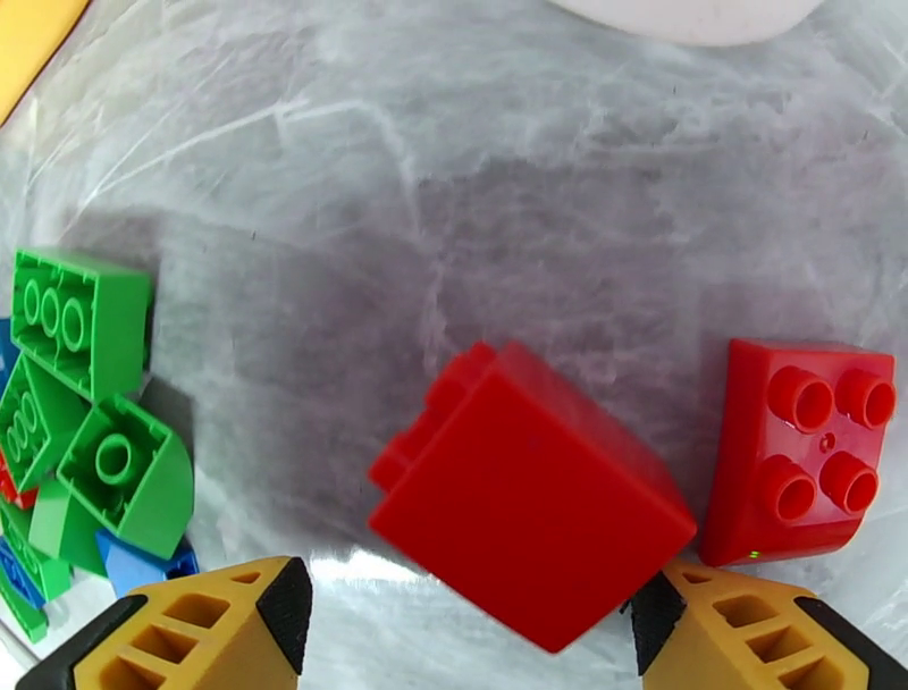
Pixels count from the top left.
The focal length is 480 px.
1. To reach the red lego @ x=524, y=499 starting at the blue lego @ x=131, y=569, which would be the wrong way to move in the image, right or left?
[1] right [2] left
2
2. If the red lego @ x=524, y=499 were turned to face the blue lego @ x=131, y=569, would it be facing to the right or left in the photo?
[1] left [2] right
1
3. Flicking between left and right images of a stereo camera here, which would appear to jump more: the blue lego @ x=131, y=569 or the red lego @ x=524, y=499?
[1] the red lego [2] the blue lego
1
